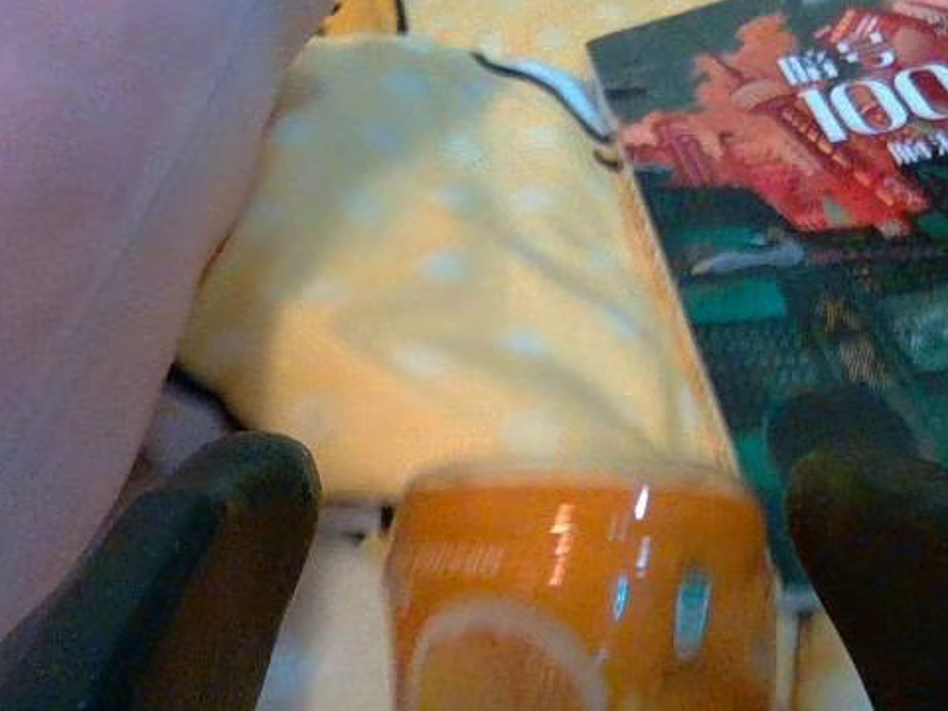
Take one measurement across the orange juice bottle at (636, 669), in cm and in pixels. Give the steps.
Actual span ≈ 5.2 cm
Opposite edges: (395, 669), (773, 669)
Apparent span = 773 - 395 = 378 px
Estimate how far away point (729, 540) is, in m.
0.107
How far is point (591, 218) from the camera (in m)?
0.216
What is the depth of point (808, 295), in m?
0.193
